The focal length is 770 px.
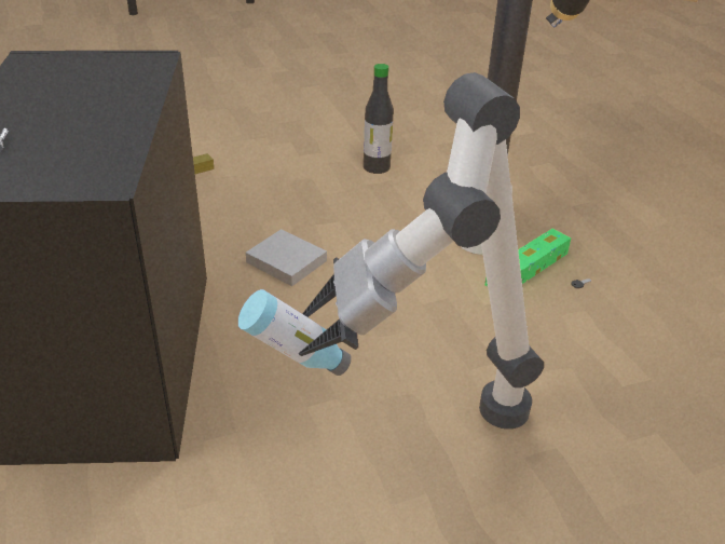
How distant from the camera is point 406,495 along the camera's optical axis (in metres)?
1.012

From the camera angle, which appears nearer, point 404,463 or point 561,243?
point 404,463

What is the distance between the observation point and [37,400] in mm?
956

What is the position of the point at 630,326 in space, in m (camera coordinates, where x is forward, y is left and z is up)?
(1.297, -0.445, -0.091)

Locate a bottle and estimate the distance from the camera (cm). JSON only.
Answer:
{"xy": [379, 124], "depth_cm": 160.1}

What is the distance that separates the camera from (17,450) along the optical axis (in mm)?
1010

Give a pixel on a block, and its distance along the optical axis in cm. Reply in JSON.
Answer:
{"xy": [203, 163], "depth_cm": 164.5}

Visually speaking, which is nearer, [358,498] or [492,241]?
[492,241]

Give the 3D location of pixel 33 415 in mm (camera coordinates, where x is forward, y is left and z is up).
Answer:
(971, 419, -182)

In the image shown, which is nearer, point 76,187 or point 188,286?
point 76,187

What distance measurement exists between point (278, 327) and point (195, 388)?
0.374 meters

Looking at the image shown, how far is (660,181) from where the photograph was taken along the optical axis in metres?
1.679

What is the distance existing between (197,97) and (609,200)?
1032 mm

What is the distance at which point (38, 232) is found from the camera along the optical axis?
2.643 feet

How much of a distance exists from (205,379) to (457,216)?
1.908ft

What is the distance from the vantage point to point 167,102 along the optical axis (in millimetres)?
1000

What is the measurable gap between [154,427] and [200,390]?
154mm

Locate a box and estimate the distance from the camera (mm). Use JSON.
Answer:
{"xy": [286, 257], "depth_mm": 1380}

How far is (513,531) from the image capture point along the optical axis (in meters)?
0.975

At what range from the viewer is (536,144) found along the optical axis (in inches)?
70.91
